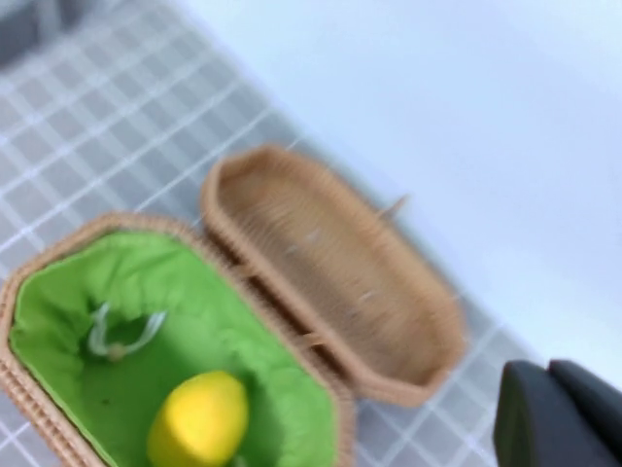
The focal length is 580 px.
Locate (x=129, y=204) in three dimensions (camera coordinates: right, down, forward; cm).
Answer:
(-16.1, -3.2, 54.5)

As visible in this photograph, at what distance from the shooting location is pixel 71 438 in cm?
37.0

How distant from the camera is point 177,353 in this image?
0.480 m

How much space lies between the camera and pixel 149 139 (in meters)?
0.578

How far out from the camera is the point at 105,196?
54.2 centimetres

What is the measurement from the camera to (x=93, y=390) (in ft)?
1.478

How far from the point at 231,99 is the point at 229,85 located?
0.060 ft

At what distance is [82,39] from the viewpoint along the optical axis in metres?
0.600

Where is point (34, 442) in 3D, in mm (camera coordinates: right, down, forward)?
(-189, 143, 417)

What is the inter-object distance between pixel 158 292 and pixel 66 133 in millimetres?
198

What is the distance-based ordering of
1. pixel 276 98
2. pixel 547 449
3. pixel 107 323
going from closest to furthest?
pixel 547 449 < pixel 107 323 < pixel 276 98

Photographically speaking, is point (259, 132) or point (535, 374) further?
point (259, 132)

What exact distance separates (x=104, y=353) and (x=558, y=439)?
426mm

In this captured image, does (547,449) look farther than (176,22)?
No

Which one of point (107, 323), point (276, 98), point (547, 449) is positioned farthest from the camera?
point (276, 98)

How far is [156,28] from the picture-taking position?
2.063 ft

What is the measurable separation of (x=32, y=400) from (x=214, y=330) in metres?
0.146

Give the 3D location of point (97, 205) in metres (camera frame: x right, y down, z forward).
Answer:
(-0.187, -0.031, 0.535)

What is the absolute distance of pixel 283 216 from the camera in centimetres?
57.0

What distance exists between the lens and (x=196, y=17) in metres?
0.650

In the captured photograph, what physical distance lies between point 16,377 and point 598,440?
37.8 cm

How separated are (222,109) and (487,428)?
1.330 feet

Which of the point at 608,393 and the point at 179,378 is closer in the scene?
the point at 608,393
